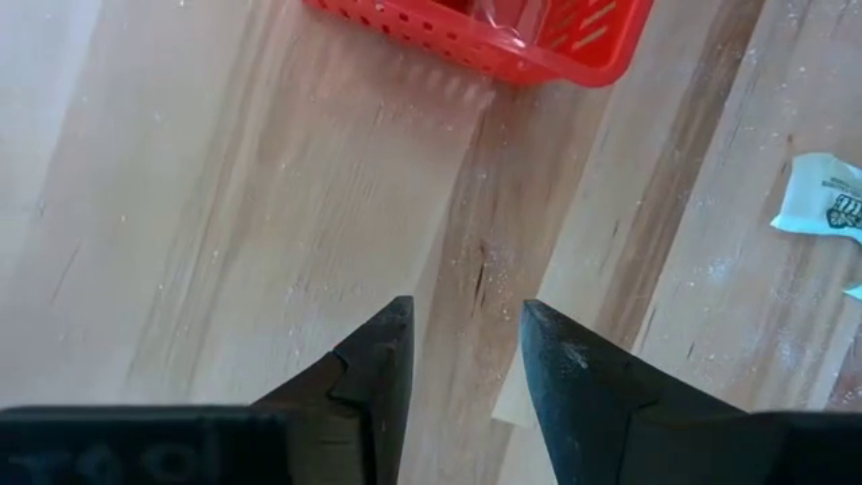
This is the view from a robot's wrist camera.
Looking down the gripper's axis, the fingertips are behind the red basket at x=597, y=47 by 28 millimeters.
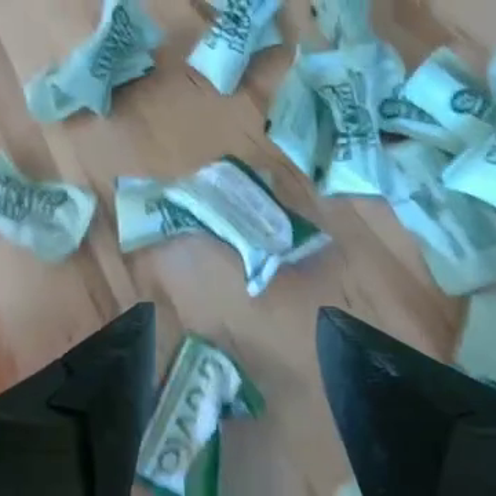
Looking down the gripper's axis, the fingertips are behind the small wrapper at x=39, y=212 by 82 millimeters.
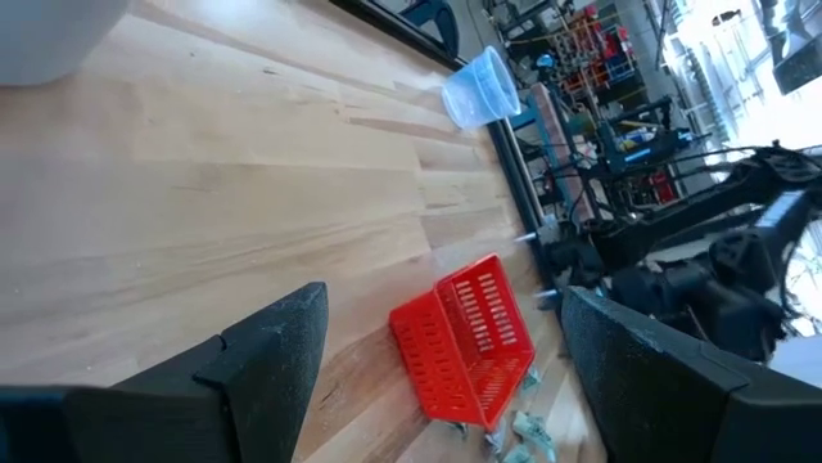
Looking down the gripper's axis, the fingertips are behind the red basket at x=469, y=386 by 150 millimeters.
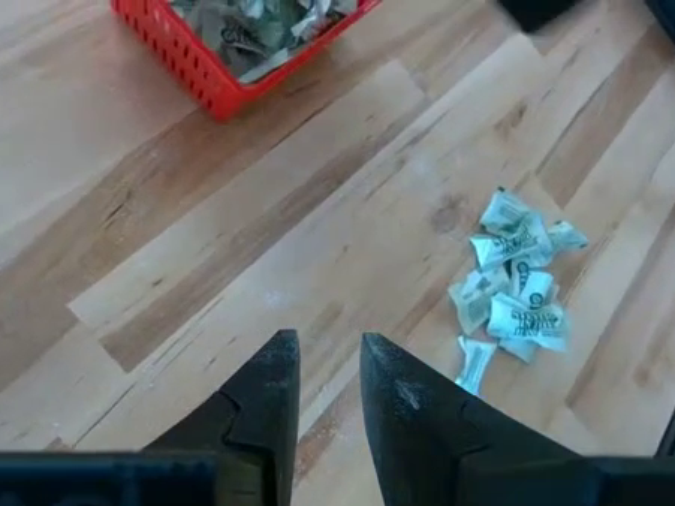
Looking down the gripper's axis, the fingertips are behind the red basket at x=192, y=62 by 168 millimeters.
